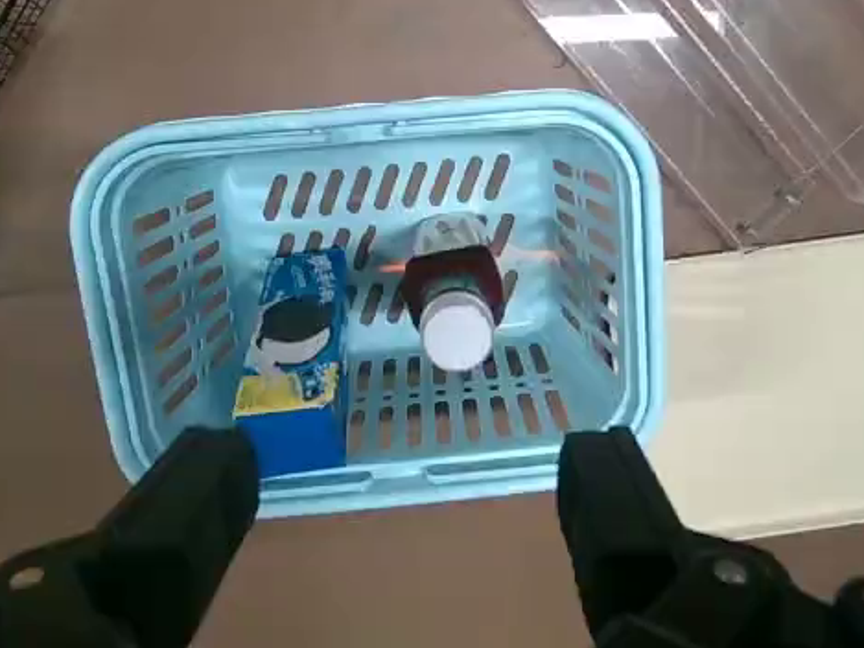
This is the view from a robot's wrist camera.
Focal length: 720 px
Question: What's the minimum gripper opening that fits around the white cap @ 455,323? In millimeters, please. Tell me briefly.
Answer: For the white cap @ 455,323, the width is 38mm.

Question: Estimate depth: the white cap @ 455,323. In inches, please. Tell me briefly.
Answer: From where the picture was taken, the white cap @ 455,323 is about 14.8in away.

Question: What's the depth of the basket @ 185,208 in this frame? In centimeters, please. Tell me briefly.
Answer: The camera sees the basket @ 185,208 at a depth of 48.5cm.

